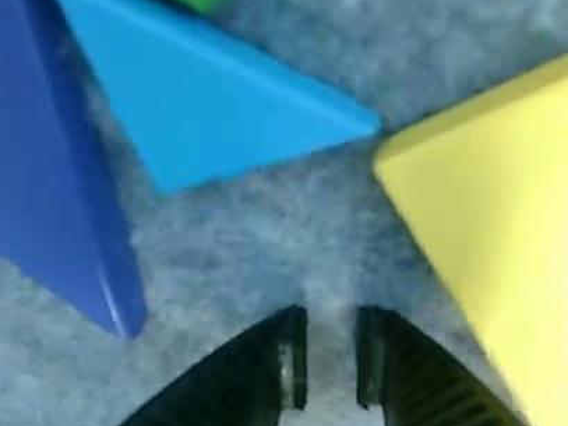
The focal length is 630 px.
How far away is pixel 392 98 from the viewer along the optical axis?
93 millimetres

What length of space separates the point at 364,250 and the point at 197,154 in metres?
0.03

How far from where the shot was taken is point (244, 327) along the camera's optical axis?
126mm

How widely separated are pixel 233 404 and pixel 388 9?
2.47 inches

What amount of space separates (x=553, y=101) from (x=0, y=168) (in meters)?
0.09

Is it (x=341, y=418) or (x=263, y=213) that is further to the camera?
(x=341, y=418)

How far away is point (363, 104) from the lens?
9.4 centimetres

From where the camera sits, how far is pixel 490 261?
0.10m

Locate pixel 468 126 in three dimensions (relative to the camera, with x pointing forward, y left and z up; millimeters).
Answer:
(85, -25, 12)

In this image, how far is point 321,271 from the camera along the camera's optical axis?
11.4 centimetres

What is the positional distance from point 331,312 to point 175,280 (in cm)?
3.0

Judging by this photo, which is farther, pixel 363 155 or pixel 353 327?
pixel 353 327

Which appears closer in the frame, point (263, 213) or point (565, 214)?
point (565, 214)

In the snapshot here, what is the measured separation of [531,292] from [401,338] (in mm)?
24

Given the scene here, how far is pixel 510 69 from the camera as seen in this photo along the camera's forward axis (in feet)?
0.28

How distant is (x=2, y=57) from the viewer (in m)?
0.10

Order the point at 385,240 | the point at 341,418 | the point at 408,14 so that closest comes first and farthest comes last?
the point at 408,14 < the point at 385,240 < the point at 341,418

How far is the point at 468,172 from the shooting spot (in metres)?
0.09

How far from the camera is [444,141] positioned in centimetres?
8.7

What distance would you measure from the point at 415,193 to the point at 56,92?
56mm

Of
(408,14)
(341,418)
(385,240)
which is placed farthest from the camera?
(341,418)

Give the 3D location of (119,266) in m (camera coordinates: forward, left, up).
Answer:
(0.119, 0.030, -0.010)

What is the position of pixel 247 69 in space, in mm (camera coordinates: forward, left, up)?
(89, 5, 20)
